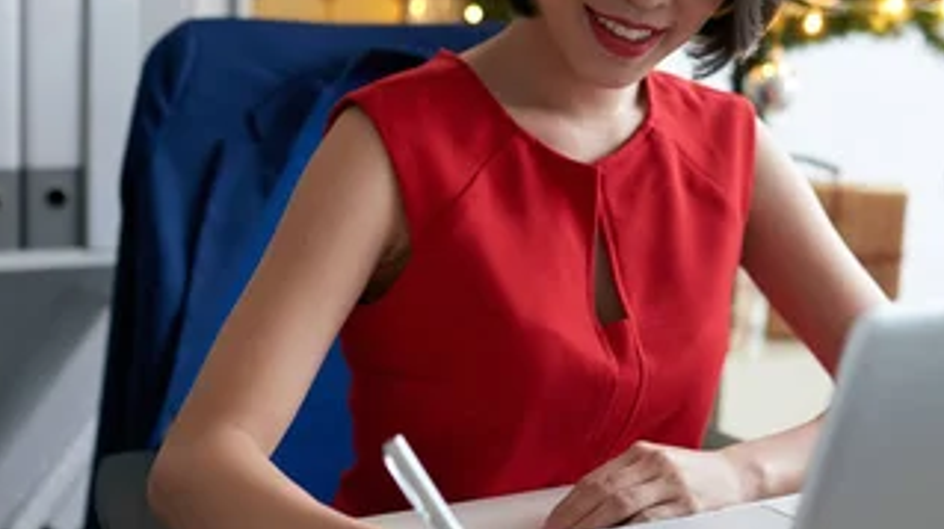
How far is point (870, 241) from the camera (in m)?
2.604
